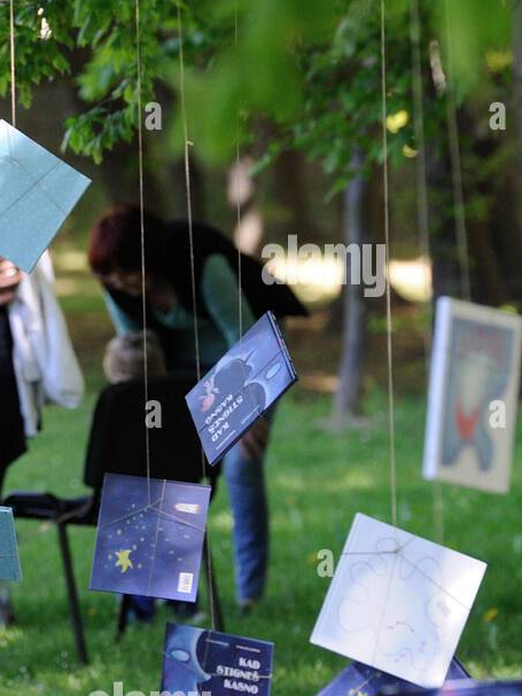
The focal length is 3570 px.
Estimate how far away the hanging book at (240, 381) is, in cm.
889.8
